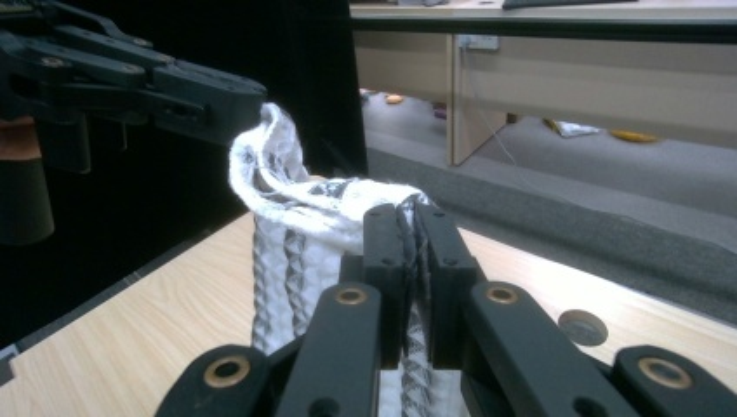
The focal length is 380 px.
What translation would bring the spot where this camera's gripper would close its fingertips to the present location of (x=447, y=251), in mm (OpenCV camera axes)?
(8, 3, -31)

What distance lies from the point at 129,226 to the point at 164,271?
2.310ft

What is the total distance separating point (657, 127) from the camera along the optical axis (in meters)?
1.287

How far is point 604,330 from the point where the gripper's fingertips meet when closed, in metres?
0.416

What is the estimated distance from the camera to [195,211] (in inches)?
51.91

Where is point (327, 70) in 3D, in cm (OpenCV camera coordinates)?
(-15.1, -51.7, 141.6)

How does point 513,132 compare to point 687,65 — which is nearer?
point 687,65

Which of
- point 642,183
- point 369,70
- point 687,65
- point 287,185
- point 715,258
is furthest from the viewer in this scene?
point 369,70

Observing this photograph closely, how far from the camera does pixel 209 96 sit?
0.145 meters

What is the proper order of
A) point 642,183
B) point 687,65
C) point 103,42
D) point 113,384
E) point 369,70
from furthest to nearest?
point 369,70 → point 642,183 → point 687,65 → point 113,384 → point 103,42

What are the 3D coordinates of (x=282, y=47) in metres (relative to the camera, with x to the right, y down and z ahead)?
(-0.315, -0.594, 1.393)

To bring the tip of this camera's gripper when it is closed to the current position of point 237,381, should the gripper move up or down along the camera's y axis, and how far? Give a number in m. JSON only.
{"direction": "down", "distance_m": 0.018}

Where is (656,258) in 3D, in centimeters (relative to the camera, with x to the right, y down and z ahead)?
(99.3, 17.2, 129.1)

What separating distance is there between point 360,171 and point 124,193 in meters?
0.861

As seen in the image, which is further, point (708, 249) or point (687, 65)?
point (708, 249)

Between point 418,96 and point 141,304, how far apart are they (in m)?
1.612

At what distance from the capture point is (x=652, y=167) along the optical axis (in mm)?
1698

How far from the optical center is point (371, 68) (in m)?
1.984

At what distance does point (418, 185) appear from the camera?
73.00 inches

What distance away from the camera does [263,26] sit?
51.39 inches

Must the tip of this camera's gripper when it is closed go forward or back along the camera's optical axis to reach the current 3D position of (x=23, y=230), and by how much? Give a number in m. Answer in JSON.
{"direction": "forward", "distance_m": 0.076}

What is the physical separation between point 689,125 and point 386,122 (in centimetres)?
152.6

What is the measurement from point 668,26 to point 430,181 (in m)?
1.146

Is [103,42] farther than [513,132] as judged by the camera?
No

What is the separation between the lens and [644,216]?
4.775 ft

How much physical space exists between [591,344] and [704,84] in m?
1.206

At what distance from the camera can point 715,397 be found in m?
0.049
